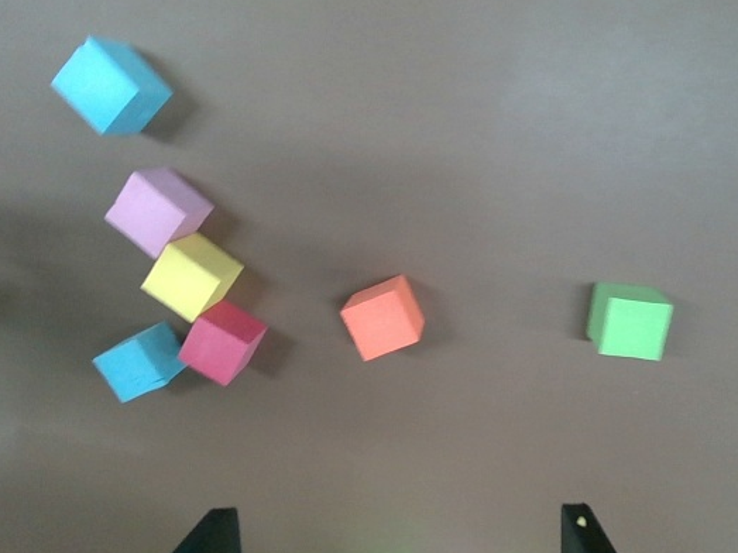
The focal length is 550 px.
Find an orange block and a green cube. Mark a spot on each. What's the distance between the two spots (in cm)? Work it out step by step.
Orange block: at (381, 318), depth: about 55.1 cm
Green cube: at (632, 320), depth: about 53.2 cm
Gap across the image: about 24.7 cm
Depth gap = 55.1 - 53.2 = 1.9 cm
Distance = sqrt(gap across the image^2 + depth gap^2) = sqrt(24.7^2 + 1.9^2) = 24.8 cm
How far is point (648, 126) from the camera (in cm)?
52.5
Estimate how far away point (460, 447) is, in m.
0.662
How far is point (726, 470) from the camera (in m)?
0.643
